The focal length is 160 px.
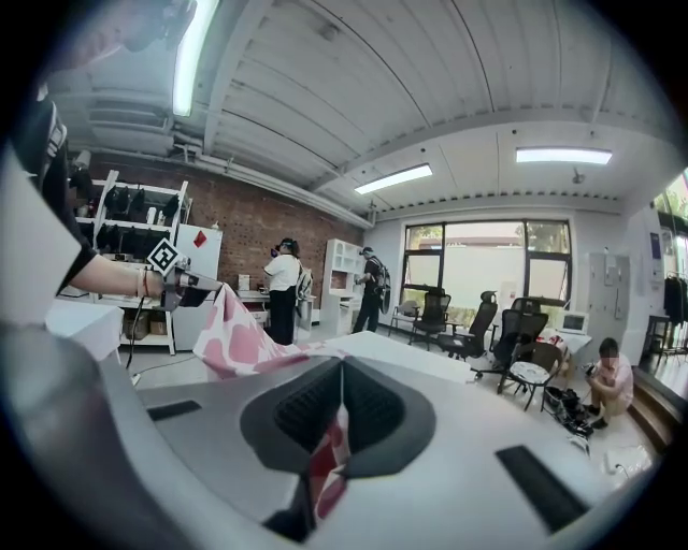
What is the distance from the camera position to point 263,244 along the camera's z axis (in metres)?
2.675

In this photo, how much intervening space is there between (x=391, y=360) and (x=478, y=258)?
130.86 inches

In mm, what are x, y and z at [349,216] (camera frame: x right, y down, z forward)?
(73, -1354, 3566)

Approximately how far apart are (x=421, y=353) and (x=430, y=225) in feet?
11.597

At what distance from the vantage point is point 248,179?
2.159 meters

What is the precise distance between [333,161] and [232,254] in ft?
7.302

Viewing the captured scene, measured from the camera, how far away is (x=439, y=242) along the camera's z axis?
3.362 metres

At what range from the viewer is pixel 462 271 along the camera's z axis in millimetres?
2997

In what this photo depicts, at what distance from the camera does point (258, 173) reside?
6.944ft

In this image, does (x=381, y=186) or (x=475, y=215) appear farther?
(x=475, y=215)

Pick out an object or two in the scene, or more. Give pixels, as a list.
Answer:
- raised cloth (242, 337)

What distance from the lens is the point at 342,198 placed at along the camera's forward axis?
355.0 centimetres

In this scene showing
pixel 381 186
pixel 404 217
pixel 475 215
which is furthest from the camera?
pixel 404 217

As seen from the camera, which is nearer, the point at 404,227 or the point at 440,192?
the point at 440,192

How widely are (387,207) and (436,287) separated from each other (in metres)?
2.239

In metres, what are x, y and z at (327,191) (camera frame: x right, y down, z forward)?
(-0.420, -1.822, 3.264)

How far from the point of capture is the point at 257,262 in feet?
8.605

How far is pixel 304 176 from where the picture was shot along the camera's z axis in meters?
2.763
